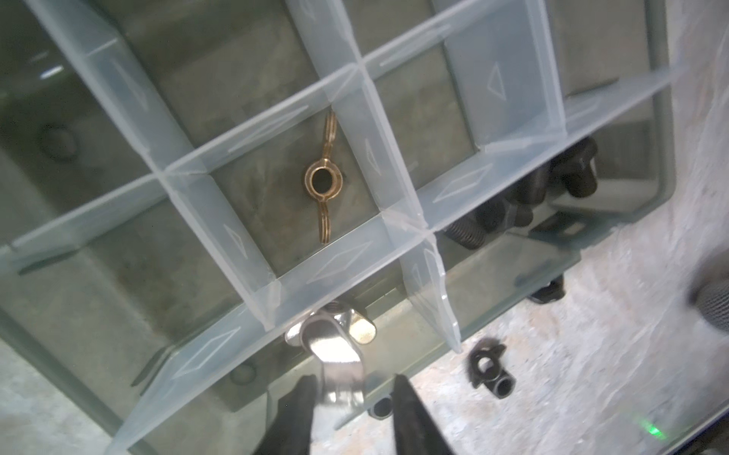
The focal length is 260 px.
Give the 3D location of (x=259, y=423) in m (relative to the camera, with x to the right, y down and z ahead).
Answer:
(-0.055, 0.100, 0.151)

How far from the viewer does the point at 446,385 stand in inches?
8.10

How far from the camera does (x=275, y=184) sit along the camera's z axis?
0.14 m

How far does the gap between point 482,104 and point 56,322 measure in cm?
25.0

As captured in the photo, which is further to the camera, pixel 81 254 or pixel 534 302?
pixel 534 302

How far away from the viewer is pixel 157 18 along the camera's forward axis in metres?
0.11

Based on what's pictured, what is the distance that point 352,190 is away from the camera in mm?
151

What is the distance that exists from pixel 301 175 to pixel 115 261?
0.10 metres

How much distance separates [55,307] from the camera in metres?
0.13

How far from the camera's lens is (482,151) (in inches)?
6.25

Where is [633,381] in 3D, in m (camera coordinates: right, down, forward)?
(0.297, 0.137, 0.268)

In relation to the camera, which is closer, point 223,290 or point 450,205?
point 450,205

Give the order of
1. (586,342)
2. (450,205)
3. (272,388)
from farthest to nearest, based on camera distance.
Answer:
(586,342) → (272,388) → (450,205)

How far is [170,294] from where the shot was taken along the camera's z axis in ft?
0.46

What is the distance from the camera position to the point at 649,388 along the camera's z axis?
279mm

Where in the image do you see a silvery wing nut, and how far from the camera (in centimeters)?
[335, 351], 12.8 centimeters

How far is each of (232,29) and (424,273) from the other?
14.3 centimetres

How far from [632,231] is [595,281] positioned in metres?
0.05
